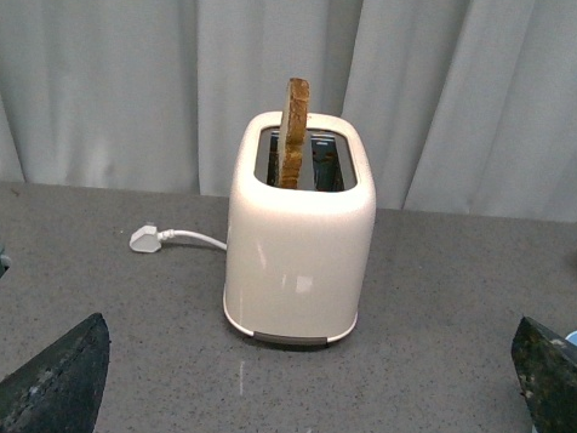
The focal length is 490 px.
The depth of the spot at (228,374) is 43.9 cm.
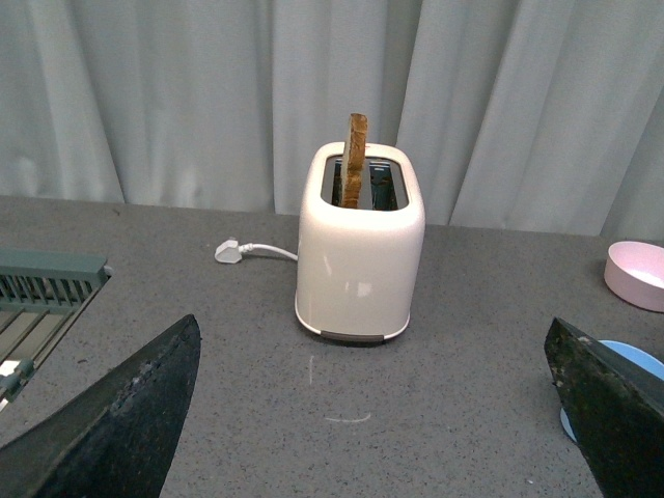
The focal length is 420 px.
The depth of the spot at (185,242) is 64.6 cm.
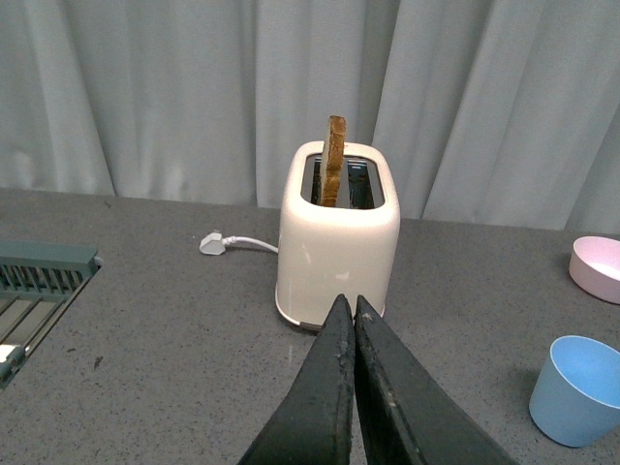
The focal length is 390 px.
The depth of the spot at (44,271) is 56.3 cm.
